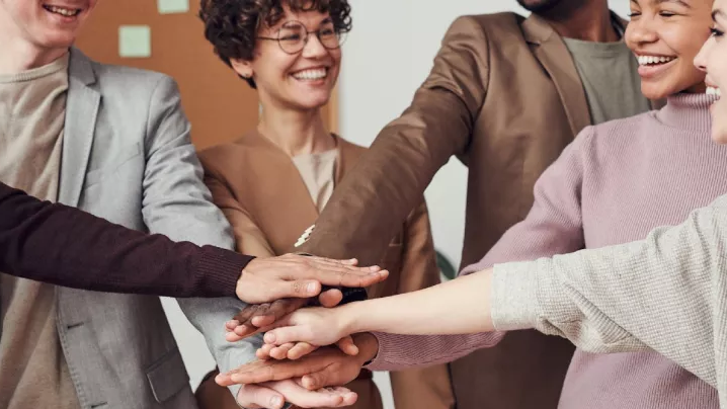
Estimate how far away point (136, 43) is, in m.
2.955
